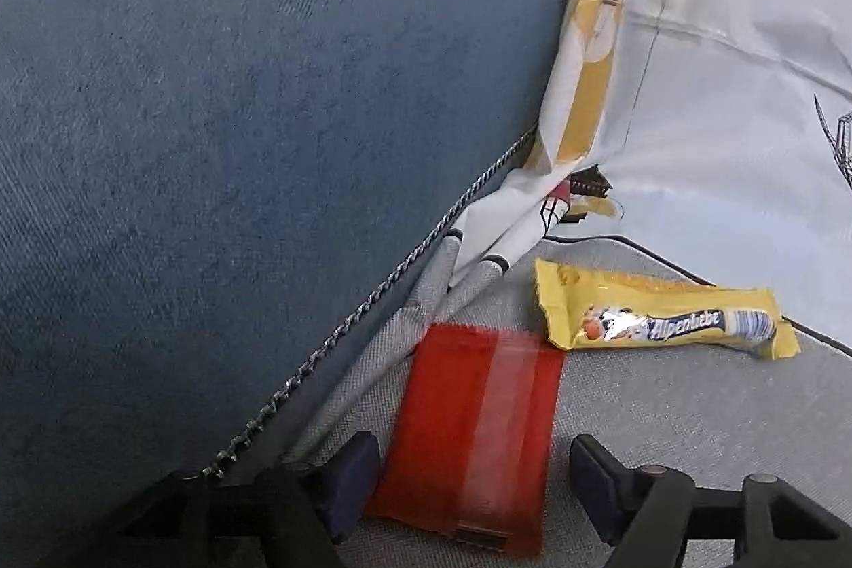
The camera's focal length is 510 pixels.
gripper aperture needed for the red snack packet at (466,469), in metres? 0.050 metres.
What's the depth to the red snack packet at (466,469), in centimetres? 15.0 centimetres.
